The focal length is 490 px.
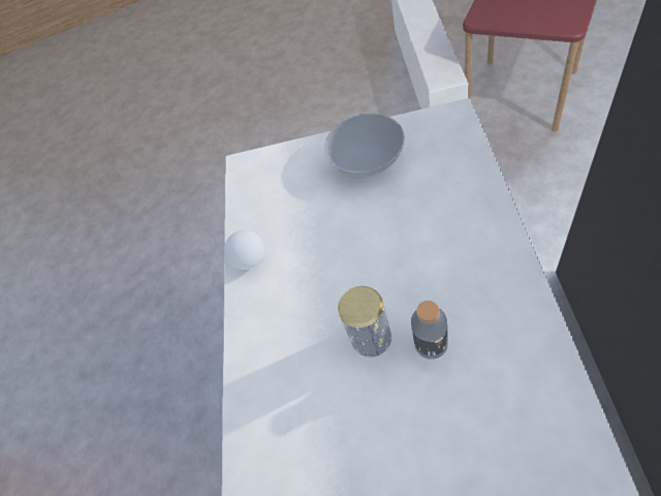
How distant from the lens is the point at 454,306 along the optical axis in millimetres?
803

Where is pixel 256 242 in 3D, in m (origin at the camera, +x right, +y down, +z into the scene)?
(-0.133, -0.010, 0.887)

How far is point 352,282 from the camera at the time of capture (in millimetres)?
867

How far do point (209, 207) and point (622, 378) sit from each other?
5.690ft

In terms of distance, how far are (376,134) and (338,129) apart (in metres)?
0.081

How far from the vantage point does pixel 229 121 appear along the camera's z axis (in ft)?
8.487

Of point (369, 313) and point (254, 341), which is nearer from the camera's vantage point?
point (369, 313)

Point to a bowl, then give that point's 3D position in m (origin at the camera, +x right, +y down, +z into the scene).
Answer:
(365, 144), at (0.073, -0.218, 1.038)

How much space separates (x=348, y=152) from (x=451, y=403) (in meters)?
0.547

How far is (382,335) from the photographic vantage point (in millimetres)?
736

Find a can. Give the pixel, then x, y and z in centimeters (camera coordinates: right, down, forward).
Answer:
(365, 320), at (4.8, 10.1, 68.8)

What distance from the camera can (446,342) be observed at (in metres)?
0.744

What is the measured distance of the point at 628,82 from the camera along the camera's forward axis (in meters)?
1.045

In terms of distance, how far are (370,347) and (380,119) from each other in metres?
0.496

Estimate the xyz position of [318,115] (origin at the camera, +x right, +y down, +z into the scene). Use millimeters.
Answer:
(-59, -664, 2471)

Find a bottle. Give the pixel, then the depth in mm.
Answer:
[430,330], 689 mm

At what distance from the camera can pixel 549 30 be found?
1773mm

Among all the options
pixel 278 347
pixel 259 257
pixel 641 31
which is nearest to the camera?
pixel 278 347

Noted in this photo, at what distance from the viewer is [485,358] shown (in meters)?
0.748
